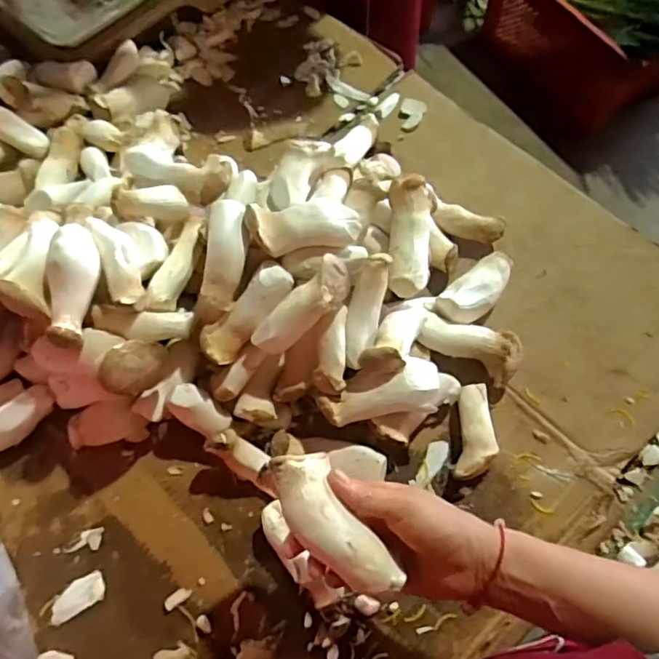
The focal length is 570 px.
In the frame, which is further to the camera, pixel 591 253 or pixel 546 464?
pixel 591 253

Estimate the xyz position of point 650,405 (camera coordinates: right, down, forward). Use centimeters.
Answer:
(31.9, 7.5, 56.2)

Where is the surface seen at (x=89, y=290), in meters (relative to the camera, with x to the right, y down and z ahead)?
(-0.209, -0.034, 0.492)

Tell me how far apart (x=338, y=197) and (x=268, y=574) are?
360mm

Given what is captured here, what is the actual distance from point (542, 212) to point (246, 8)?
0.50 meters

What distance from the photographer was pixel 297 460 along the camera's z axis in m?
0.40

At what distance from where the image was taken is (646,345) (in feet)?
1.93

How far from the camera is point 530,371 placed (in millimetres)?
591

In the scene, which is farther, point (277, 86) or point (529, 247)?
point (277, 86)

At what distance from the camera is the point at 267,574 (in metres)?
0.52

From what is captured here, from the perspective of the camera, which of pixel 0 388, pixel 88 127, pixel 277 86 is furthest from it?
pixel 277 86

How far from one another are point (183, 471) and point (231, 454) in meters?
0.07

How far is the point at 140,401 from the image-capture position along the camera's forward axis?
0.54 m

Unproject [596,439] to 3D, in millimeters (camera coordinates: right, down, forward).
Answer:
(263, 109, 559)

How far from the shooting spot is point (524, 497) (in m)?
0.53

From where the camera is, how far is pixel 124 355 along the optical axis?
0.47 meters

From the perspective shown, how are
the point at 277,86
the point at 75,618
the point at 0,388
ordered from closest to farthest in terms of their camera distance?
the point at 75,618 < the point at 0,388 < the point at 277,86

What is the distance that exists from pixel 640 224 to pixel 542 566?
1390 mm

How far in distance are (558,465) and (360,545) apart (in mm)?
251

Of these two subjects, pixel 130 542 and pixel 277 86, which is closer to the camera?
pixel 130 542

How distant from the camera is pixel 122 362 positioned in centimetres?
47.5

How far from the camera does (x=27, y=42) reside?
72.7 centimetres

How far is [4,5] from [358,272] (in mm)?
557
